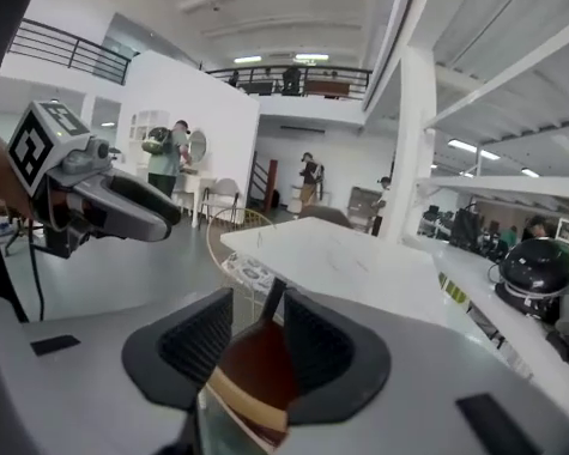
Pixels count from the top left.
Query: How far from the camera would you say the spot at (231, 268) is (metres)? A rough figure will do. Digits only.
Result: 0.9
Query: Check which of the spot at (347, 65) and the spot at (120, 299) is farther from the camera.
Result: spot at (347, 65)
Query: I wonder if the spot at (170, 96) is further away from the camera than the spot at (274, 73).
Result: no
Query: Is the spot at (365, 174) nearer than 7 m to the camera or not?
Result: yes
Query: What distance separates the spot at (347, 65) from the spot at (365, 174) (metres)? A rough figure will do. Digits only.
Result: 3.7
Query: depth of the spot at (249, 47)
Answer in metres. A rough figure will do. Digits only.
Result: 4.3
